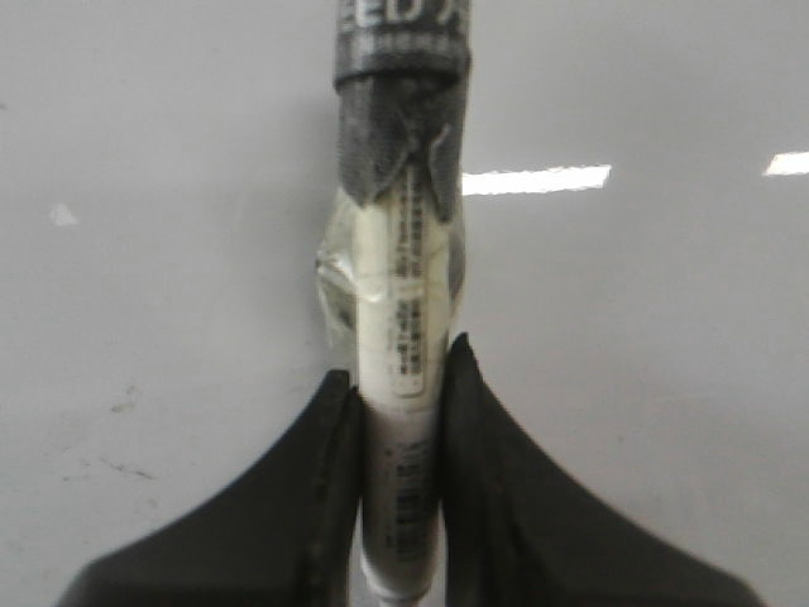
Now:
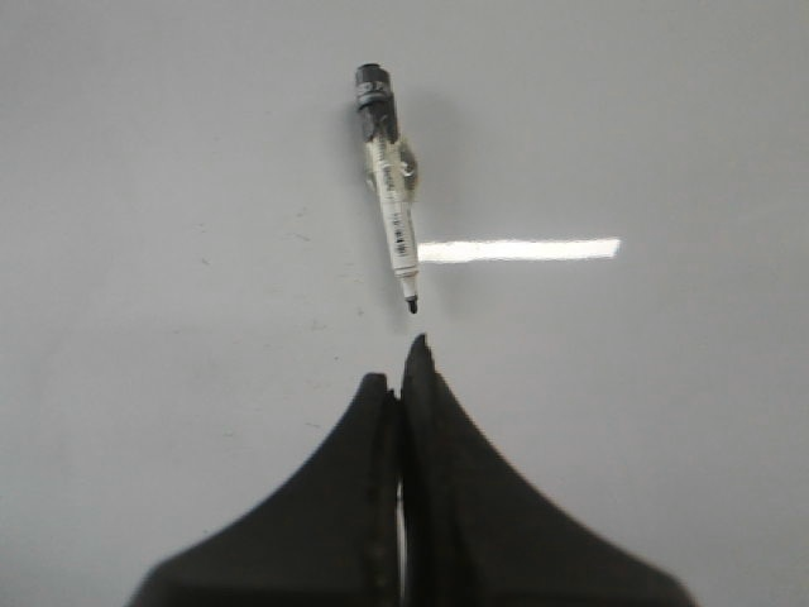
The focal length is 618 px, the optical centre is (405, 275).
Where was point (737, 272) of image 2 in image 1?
out of view
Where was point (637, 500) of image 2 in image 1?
out of view
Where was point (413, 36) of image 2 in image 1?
out of view
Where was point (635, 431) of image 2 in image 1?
out of view
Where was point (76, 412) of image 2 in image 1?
out of view
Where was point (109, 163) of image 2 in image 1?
out of view
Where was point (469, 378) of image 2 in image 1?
out of view
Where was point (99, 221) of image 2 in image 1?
out of view
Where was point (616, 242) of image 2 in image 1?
out of view
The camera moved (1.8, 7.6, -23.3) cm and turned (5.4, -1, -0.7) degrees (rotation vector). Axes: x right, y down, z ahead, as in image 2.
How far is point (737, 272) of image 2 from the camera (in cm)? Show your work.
Same point in image 1: out of view, so can't triangulate
Depth: about 36.5 cm
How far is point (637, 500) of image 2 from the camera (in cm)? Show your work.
Same point in image 1: out of view, so can't triangulate
Depth: about 36.5 cm
